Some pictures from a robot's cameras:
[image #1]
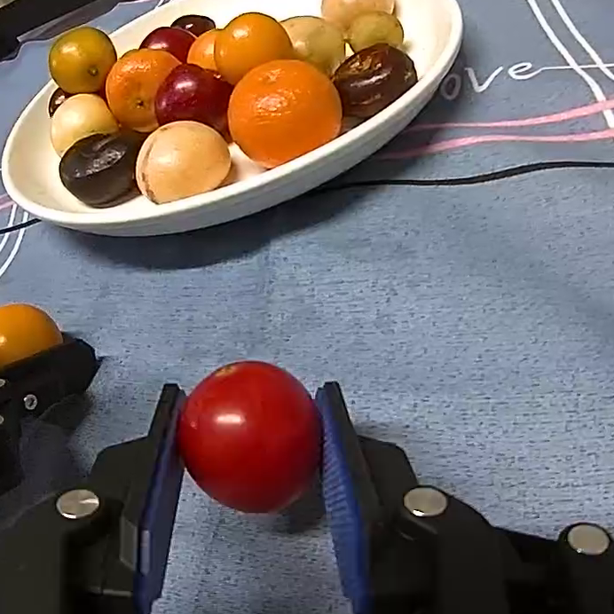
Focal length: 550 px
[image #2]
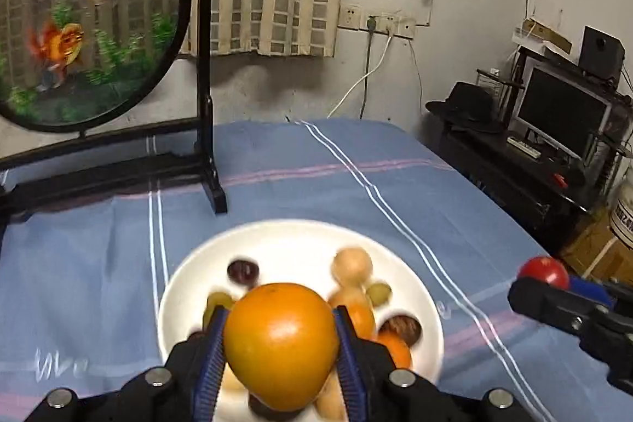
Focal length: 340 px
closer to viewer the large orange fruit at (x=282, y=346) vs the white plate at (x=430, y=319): the large orange fruit
